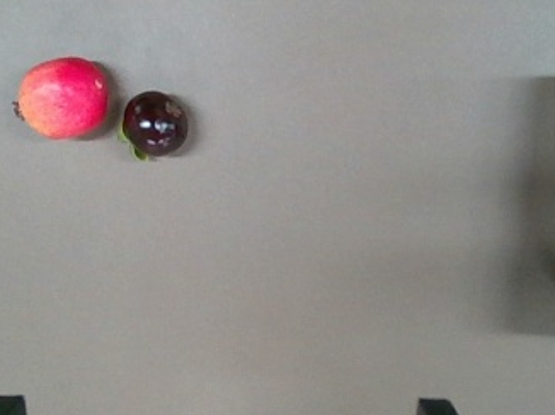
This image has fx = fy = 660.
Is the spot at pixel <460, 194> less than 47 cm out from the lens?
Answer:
Nope
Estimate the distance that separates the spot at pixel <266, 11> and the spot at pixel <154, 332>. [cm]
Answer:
33.9 cm
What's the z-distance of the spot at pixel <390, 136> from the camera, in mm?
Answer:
635 mm
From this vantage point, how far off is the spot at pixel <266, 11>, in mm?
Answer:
619 mm
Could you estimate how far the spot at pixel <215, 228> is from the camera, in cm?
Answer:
65.6 cm
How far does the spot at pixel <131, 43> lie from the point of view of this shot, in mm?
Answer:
628 mm
